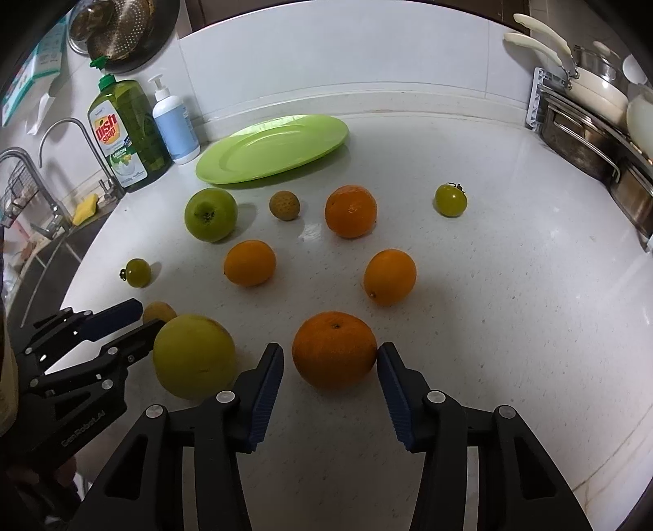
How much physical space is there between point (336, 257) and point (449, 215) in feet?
0.36

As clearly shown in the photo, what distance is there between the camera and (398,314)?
0.513ft

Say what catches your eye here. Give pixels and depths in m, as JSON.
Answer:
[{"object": "orange", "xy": [335, 350], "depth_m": 0.108}]

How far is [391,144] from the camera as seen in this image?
0.30 metres

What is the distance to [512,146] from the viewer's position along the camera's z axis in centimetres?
30.1

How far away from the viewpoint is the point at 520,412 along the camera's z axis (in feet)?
0.34

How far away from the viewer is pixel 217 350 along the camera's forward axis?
0.12 m

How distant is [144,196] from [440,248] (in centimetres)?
44.9

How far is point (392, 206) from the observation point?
21.9 centimetres

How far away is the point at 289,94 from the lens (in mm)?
373

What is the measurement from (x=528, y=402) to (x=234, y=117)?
570 millimetres

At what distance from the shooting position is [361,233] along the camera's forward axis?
185mm

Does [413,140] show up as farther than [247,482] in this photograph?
Yes

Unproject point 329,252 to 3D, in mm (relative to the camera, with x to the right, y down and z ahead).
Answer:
(0, -22, 194)

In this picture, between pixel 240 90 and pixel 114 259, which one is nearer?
pixel 114 259

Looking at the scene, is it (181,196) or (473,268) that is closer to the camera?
(473,268)

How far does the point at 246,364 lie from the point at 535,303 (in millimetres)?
211

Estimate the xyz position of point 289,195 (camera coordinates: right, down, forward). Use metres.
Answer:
(-0.035, -0.075, 0.210)
